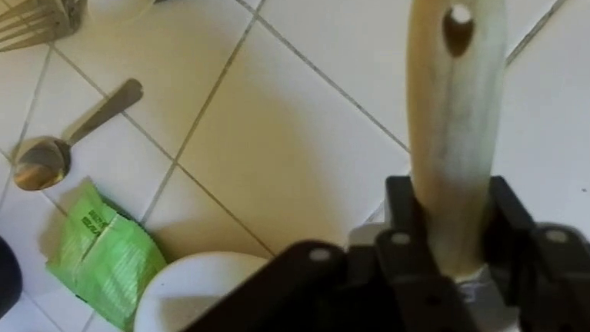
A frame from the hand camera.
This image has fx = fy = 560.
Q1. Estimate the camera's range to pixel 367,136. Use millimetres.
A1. 281

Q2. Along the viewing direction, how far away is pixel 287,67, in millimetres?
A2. 292

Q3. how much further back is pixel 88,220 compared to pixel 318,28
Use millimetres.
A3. 117

